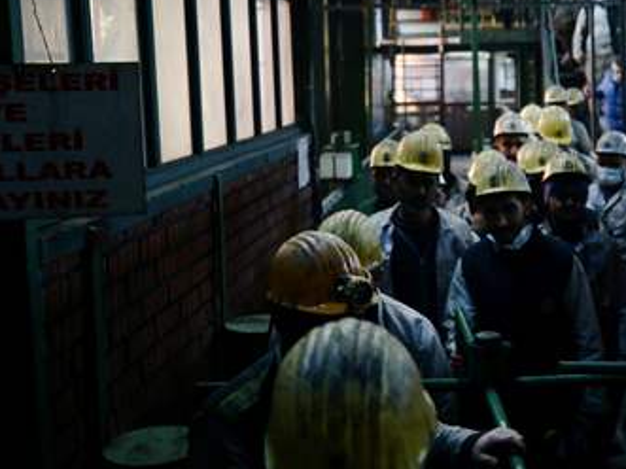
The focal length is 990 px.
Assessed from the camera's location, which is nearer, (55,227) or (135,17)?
(55,227)

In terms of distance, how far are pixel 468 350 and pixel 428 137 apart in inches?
131

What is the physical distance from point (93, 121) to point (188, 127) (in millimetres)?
3033

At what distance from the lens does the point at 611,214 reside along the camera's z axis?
9.05 m

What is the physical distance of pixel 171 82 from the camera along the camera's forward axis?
6374mm

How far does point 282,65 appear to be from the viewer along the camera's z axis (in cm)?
1012

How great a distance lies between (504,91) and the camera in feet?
93.5

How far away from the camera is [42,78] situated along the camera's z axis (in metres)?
3.62

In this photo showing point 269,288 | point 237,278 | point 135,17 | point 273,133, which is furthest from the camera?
point 273,133

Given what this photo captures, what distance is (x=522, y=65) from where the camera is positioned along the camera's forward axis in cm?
2334

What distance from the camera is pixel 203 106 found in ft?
23.1

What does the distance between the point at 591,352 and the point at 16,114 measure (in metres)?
3.12

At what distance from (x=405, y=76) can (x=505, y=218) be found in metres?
21.8

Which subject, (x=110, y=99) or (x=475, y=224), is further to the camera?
(x=475, y=224)

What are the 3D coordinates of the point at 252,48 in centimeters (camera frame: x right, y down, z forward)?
(-52, -162, 866)

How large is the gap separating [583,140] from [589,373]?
850 cm

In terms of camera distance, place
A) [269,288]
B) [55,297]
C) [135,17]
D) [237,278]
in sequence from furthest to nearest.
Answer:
[237,278], [135,17], [55,297], [269,288]

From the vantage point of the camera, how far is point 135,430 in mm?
5163

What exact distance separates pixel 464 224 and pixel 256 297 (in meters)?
2.64

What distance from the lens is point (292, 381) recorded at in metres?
1.92

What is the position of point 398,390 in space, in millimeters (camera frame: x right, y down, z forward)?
(161, 294, 1875)

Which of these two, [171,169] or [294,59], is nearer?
[171,169]

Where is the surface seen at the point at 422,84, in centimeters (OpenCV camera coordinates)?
(309, -425, 2778)
